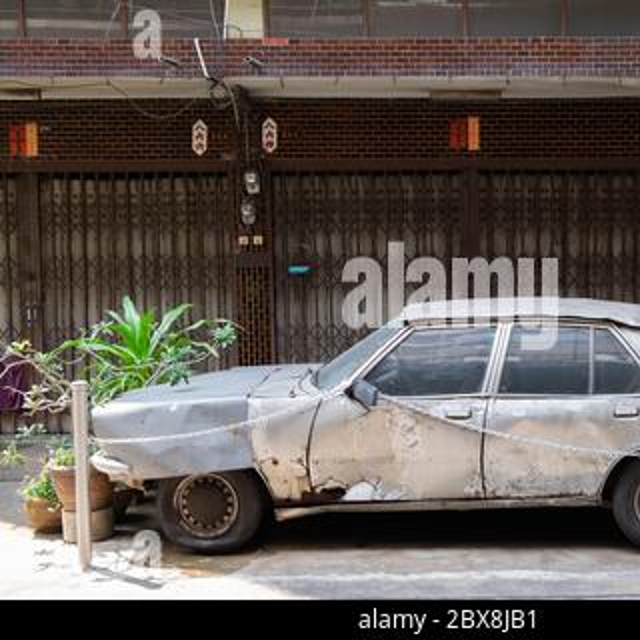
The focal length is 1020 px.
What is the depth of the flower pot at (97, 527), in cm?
691.8
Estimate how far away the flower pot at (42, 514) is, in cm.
712.5
